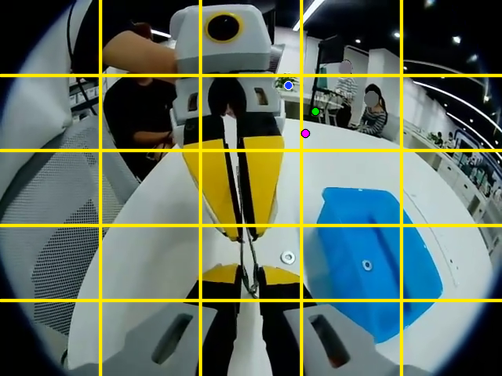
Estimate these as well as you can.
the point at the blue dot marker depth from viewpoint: 249.9 cm
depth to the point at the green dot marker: 193.2 cm
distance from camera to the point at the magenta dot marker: 49.4 cm
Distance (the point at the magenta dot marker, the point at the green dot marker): 181.7 cm
